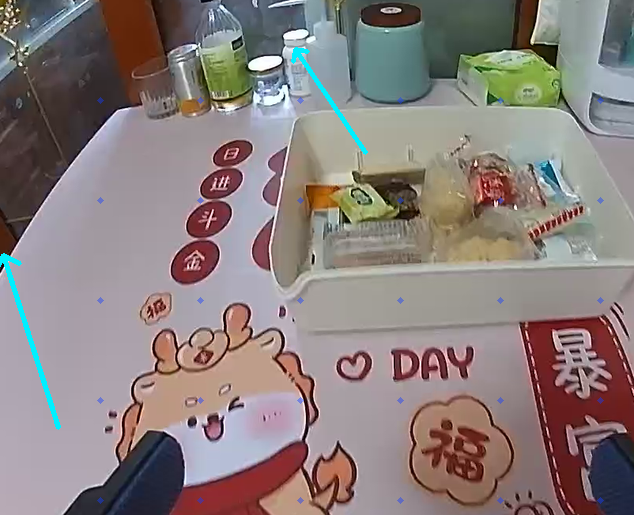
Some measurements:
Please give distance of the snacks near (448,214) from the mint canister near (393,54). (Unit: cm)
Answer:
approx 32.1 cm
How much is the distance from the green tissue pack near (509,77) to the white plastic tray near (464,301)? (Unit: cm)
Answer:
Best guess: 40.6 cm.
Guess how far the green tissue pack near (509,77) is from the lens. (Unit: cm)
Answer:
61.9 cm, roughly.
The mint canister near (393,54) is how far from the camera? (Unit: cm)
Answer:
Roughly 64.3 cm from the viewpoint.
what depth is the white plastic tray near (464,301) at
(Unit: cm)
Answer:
38.2 cm from the camera.
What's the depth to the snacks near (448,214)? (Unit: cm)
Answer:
About 44.2 cm from the camera.
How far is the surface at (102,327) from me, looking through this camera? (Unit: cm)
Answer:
About 47.3 cm.
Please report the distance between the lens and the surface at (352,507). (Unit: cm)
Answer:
31.9 cm, roughly.
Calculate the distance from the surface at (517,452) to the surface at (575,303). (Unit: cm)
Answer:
About 14.3 cm, straight-line.
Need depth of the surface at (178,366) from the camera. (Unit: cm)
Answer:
Estimated at 42.8 cm.
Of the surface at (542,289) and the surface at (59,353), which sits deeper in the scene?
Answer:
It would be the surface at (59,353).
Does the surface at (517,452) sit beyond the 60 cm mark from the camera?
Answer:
Nope
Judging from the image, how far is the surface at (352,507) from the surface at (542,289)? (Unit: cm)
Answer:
About 22.8 cm apart.
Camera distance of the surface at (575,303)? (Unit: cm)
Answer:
The surface at (575,303) sits about 37.9 cm away.
